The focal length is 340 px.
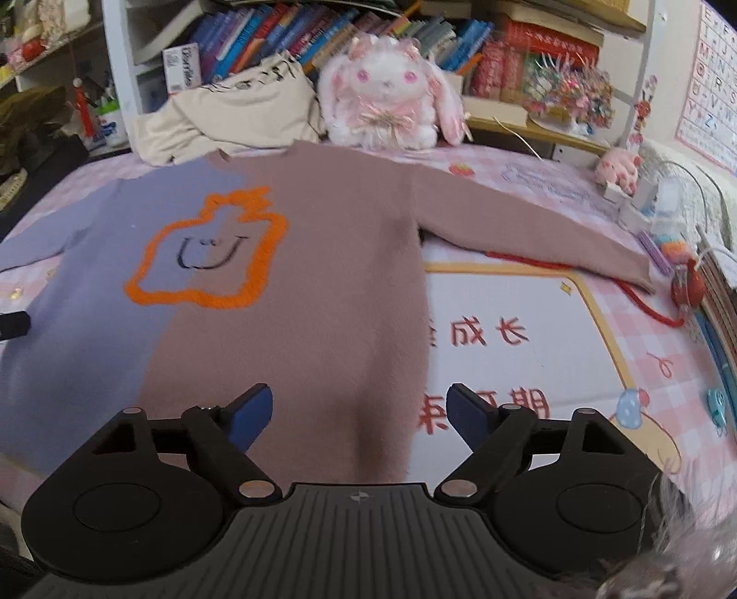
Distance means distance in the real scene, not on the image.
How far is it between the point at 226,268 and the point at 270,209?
0.095 metres

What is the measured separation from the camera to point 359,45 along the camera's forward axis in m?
0.369

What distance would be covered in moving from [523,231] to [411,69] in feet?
0.865

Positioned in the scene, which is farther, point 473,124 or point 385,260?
point 473,124

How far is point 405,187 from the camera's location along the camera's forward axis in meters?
0.368

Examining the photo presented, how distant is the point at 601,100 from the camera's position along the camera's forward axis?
0.435 metres

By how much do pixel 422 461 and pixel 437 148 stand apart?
0.454 m

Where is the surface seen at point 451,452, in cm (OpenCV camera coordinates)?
(5.6, 8.5, 18.4)

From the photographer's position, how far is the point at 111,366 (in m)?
0.202

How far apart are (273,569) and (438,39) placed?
2.169 feet

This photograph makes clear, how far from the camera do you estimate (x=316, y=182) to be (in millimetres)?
373

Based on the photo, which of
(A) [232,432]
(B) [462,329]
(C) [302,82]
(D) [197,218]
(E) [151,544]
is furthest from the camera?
(C) [302,82]

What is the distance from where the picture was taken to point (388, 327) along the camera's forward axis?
23.6cm

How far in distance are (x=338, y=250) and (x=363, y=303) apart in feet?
0.214

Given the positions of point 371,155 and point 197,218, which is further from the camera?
point 371,155

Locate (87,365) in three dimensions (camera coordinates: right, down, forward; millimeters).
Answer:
(-206, 45, 202)

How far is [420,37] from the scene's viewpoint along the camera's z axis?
1.470ft

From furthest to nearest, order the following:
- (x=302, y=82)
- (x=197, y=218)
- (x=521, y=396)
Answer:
(x=302, y=82)
(x=197, y=218)
(x=521, y=396)

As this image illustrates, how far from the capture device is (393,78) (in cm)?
38.1

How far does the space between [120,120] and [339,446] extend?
757 millimetres

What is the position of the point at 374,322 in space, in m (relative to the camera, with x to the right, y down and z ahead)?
(0.013, 0.010, 0.239)

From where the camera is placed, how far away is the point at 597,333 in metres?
0.244

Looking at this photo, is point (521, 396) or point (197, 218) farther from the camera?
point (197, 218)
